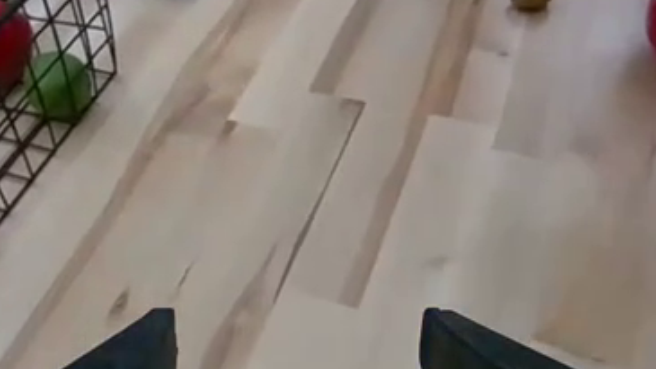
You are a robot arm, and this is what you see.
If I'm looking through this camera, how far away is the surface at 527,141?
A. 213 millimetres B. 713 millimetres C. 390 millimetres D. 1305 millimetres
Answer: C
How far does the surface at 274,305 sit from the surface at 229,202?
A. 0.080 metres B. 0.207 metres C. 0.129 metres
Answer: A
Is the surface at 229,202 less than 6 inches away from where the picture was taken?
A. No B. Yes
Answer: A
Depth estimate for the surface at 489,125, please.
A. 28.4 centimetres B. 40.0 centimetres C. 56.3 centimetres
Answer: B
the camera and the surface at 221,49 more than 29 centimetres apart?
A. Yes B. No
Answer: A
